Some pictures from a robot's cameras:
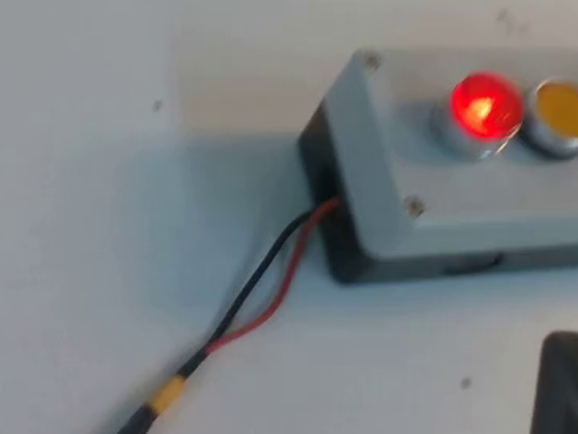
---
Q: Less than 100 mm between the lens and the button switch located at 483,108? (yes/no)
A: no
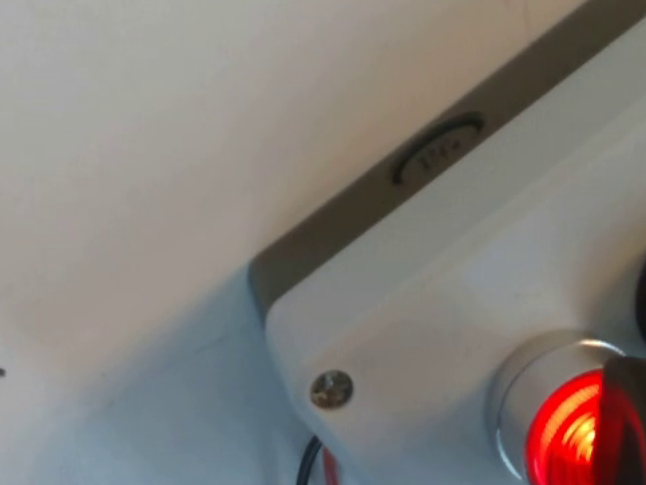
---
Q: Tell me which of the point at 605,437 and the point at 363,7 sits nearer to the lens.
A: The point at 605,437 is nearer.
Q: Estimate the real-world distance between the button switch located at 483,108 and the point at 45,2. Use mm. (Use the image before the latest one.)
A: I get 184 mm.
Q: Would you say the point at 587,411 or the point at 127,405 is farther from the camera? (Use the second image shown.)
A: I think the point at 127,405.
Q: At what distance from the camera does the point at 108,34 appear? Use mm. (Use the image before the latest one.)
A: About 386 mm from the camera.
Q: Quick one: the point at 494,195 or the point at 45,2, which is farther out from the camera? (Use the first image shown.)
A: The point at 45,2, it's more distant.
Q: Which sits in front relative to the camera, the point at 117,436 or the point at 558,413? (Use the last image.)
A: The point at 558,413 is closest.
